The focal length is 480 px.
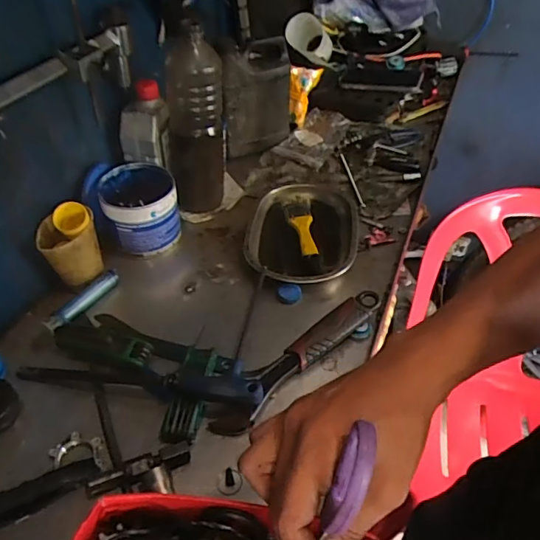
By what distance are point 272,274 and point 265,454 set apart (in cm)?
33.5

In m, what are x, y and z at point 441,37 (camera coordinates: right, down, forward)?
(0.385, -0.523, 1.084)

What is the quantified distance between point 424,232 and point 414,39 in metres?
0.55

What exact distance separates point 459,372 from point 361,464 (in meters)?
0.10

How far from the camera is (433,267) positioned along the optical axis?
0.98 m

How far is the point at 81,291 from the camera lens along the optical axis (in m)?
0.63

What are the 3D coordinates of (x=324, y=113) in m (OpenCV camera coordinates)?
(0.106, -0.300, 0.929)

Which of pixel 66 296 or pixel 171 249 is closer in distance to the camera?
pixel 66 296

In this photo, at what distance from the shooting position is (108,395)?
0.52m

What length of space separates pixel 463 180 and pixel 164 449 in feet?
3.64

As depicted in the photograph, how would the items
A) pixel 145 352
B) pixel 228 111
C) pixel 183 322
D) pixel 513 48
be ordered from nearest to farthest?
pixel 145 352
pixel 183 322
pixel 228 111
pixel 513 48

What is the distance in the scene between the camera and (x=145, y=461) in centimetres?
46.2

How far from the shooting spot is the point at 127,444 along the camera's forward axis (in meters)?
0.49

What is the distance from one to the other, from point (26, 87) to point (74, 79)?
58 millimetres

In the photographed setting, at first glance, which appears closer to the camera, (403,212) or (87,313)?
(87,313)

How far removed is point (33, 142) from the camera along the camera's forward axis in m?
0.55

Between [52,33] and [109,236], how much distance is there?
24.8 centimetres

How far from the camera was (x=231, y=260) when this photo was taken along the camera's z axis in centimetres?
68.6

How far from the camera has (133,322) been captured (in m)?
0.60

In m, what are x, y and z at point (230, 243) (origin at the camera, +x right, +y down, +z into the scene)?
(-0.059, -0.040, 0.723)

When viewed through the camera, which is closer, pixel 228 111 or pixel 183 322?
pixel 183 322

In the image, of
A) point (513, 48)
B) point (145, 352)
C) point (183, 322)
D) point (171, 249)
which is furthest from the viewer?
point (513, 48)

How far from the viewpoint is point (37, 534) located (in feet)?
1.45
